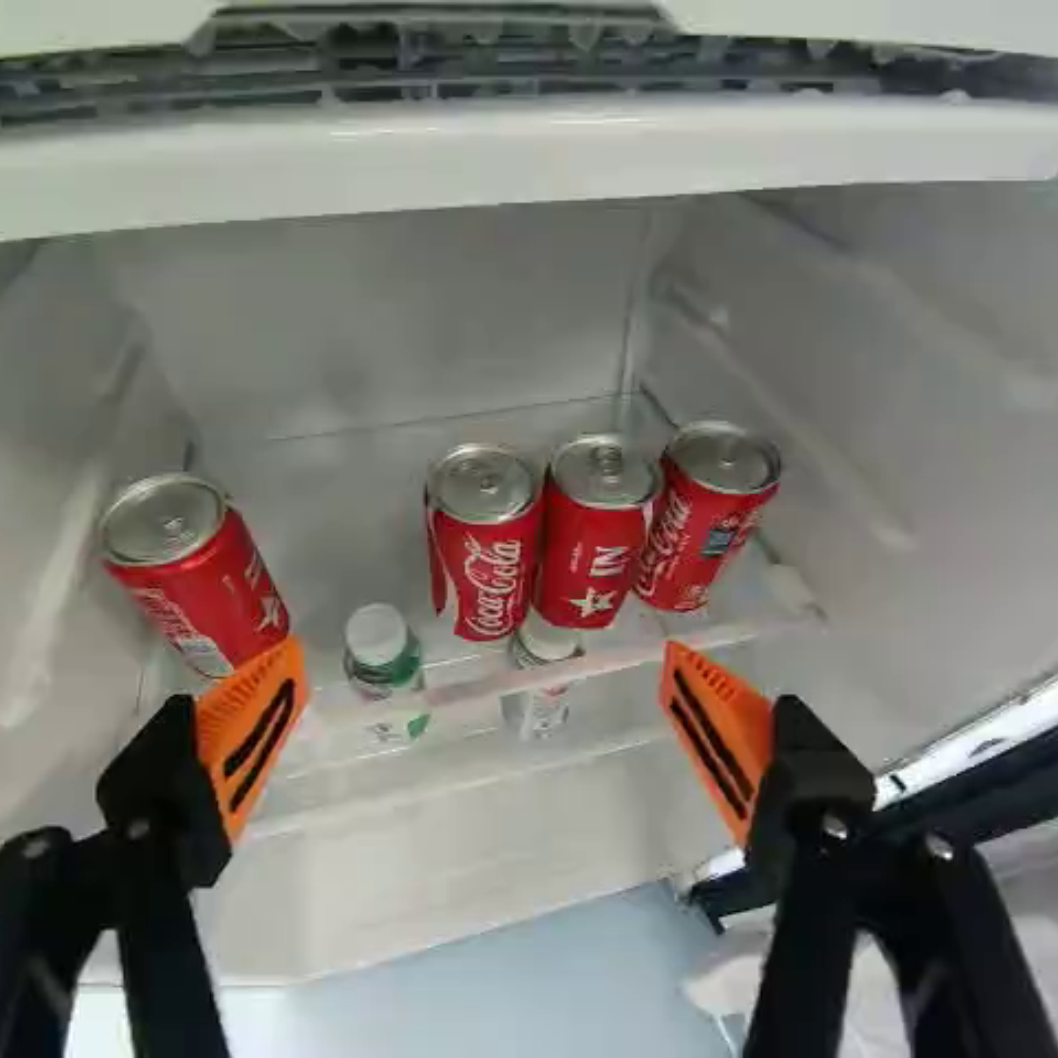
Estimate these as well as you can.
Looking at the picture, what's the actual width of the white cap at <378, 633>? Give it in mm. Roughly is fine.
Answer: 40
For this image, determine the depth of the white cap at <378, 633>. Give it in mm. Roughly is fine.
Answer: 346
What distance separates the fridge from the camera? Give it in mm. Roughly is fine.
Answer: 345
